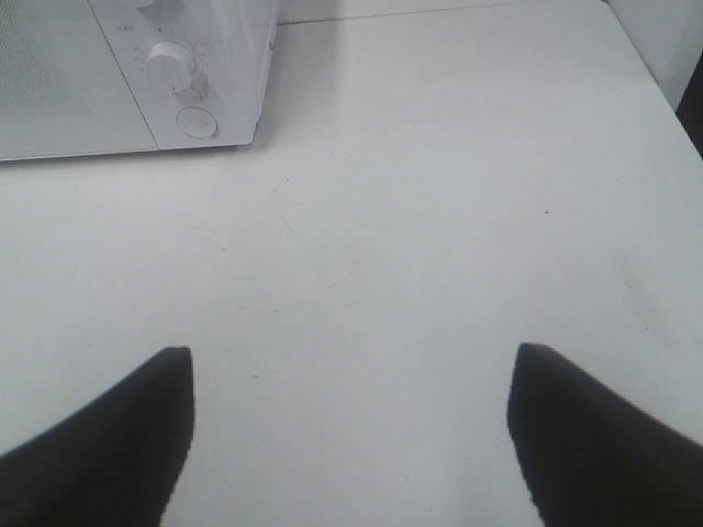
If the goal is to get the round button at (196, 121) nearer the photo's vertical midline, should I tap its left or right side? left
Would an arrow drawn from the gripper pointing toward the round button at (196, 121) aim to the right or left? left
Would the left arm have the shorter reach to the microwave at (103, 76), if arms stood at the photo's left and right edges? yes
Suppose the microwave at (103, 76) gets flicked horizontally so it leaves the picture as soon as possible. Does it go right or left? left
